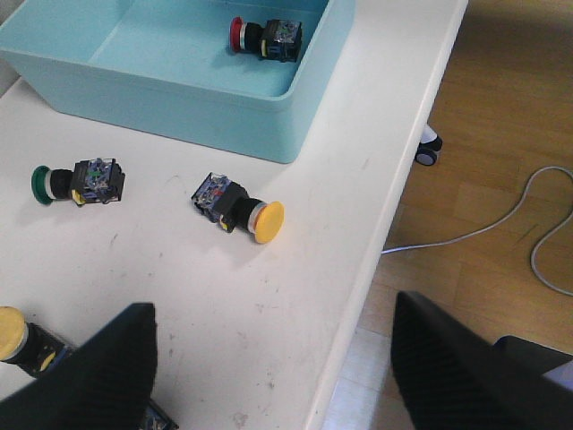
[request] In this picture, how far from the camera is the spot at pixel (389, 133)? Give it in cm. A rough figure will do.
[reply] 43cm or so.
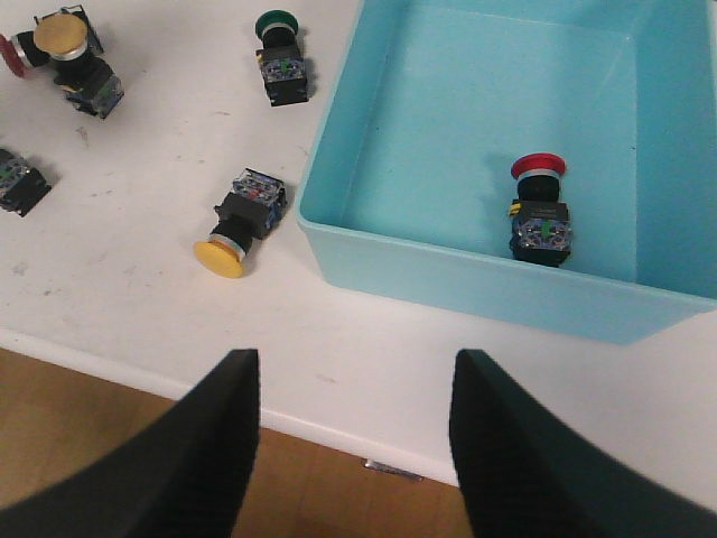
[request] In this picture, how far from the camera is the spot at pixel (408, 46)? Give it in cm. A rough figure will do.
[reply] 50cm or so.
